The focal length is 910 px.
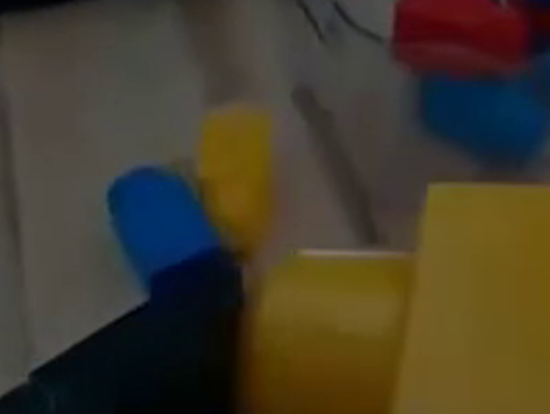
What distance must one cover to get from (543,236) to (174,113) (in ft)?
1.23

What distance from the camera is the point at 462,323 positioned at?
0.283 feet

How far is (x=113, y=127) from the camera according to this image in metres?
0.45

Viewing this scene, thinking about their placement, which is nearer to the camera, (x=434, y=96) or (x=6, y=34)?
(x=434, y=96)

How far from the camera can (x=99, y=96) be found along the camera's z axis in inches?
18.16

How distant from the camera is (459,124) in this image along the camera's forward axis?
0.42 meters

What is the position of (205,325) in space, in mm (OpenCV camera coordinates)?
(-6, 11, 90)

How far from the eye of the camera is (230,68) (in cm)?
46.9

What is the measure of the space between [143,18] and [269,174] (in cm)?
15.5

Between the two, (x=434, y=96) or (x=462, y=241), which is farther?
(x=434, y=96)

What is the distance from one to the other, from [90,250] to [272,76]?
13.0 cm

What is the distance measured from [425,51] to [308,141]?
72 mm

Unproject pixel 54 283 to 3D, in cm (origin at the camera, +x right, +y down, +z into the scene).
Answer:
(-8.9, 3.1, 39.2)

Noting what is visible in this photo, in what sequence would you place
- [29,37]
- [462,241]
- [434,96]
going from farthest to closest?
[29,37], [434,96], [462,241]

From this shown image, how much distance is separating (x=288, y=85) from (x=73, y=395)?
0.39 m

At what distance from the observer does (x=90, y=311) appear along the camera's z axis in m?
0.38

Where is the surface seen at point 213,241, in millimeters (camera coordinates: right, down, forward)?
(-23, 13, 365)

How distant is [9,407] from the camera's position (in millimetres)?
74

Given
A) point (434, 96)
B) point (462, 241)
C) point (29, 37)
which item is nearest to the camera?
point (462, 241)

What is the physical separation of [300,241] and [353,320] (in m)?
0.30

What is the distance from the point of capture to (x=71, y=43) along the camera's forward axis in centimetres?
48.7

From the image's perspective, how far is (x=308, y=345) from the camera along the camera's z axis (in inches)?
3.66

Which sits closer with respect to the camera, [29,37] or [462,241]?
[462,241]
